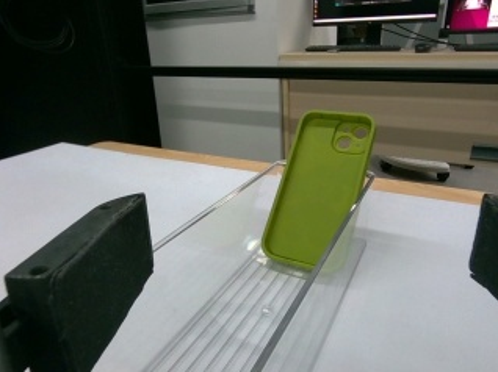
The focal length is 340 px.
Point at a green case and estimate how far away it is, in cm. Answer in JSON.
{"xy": [329, 153], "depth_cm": 32.4}
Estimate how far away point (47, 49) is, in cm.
136.1
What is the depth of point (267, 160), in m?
1.688
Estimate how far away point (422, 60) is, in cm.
125.4
